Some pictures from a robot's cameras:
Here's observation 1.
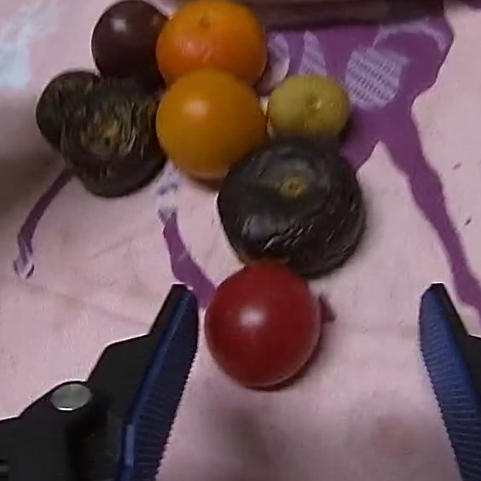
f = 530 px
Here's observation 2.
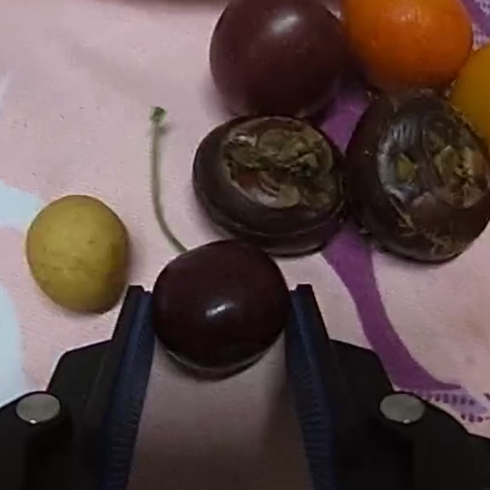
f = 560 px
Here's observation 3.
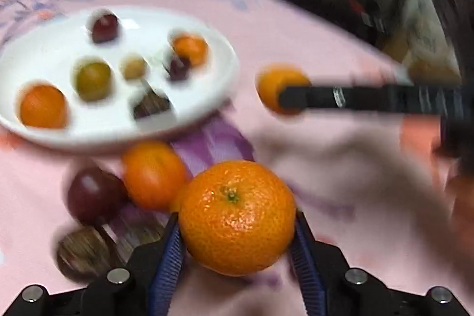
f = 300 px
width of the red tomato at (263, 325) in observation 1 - 1.2 inches.
